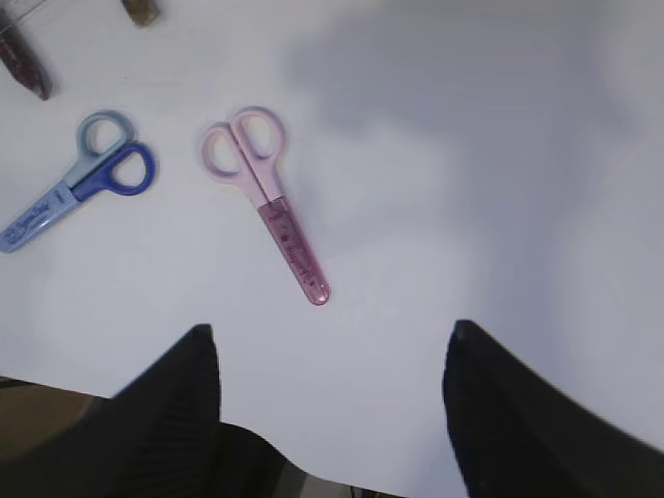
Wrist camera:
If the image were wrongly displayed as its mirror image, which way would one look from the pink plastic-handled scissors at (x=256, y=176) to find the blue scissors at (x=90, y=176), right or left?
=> right
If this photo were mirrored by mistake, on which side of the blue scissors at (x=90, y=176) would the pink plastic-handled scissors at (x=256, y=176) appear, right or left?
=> left
